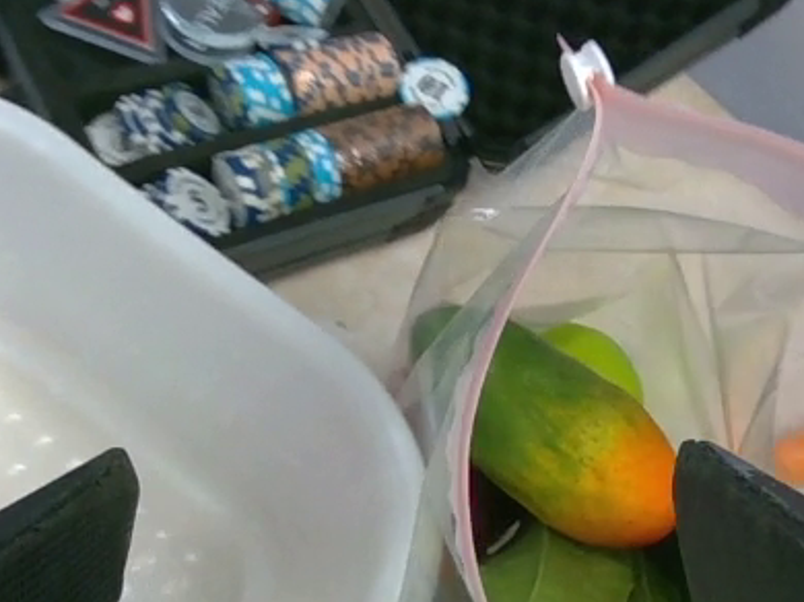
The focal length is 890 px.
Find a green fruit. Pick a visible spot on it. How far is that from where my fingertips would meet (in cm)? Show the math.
Where the fingertips would meet: at (410, 464), depth ≈ 14.9 cm
Green fruit: at (574, 337), depth ≈ 33.9 cm
Forward = object depth − fingertip depth = 33.9 − 14.9 = 19.0 cm
Right of the fingertips ≈ 6.2 cm
Down from the fingertips ≈ -2.4 cm
Total distance = √(forward² + right² + down²) = √(19.0² + 6.2² + (-2.4)²) = 20.1 cm
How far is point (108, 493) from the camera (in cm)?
13.2
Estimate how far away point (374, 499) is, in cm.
31.0
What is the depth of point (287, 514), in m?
0.402
